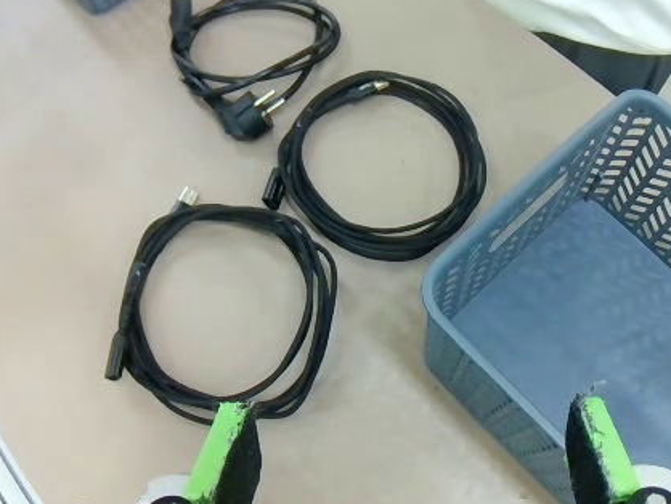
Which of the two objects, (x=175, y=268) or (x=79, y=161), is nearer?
(x=175, y=268)

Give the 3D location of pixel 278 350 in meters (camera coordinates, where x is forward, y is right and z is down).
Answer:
(0.410, -0.041, 0.070)

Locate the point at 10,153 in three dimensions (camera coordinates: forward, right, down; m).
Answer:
(0.492, -0.313, -0.092)

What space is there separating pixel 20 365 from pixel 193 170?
0.21 metres

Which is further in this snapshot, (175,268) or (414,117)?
(414,117)

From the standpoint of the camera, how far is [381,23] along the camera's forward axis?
53.9 centimetres

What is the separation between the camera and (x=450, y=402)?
38.9 centimetres

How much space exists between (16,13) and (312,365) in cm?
54.5

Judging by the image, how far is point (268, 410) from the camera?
381 mm

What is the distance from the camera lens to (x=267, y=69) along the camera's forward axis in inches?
19.18

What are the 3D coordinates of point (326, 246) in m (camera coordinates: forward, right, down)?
(0.442, -0.007, -0.004)

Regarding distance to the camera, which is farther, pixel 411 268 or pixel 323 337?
pixel 411 268

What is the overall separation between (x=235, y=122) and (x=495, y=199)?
0.22 m

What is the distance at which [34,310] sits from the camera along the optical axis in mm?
428

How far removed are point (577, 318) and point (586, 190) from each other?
107mm

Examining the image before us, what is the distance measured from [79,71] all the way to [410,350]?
1.373 ft

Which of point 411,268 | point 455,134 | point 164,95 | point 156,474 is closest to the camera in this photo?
point 156,474

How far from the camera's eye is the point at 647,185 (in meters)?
0.39

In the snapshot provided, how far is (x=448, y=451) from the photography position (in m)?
0.38

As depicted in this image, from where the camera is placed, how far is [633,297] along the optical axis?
411mm

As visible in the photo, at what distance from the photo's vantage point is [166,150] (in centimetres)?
48.4

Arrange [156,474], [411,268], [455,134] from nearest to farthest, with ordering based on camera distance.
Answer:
[156,474] → [411,268] → [455,134]

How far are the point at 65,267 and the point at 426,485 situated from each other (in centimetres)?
32.5
